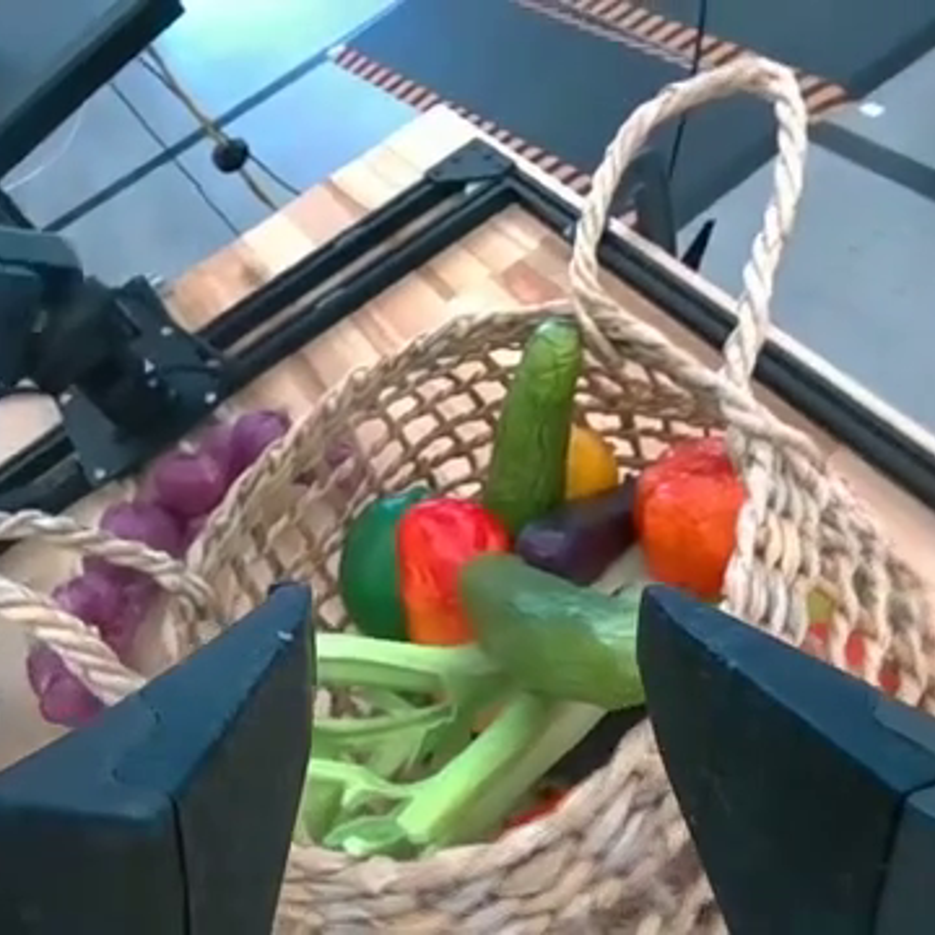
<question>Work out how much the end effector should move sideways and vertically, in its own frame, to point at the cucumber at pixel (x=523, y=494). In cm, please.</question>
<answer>To line the gripper up with the cucumber at pixel (x=523, y=494) in its own frame, it should move 4.6 cm to the right and 10.0 cm down.</answer>
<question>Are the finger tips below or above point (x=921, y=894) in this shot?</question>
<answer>In the shot, the finger tips are above point (x=921, y=894).</answer>
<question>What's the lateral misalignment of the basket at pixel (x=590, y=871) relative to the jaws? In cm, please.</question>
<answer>Compared with the fingertips, the basket at pixel (x=590, y=871) sits off to the side by 4.0 cm to the right.</answer>
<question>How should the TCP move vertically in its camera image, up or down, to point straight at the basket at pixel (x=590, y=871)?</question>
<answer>The gripper, to aim squarely at the basket at pixel (x=590, y=871), must move in the image down.</answer>
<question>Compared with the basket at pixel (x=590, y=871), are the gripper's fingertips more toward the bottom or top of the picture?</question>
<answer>The gripper's fingertips are closer to the top edge than the basket at pixel (x=590, y=871).</answer>
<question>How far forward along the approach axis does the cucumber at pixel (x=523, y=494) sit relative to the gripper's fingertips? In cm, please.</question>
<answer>The approach-axis offset between the TCP and the cucumber at pixel (x=523, y=494) is 28.5 cm.</answer>
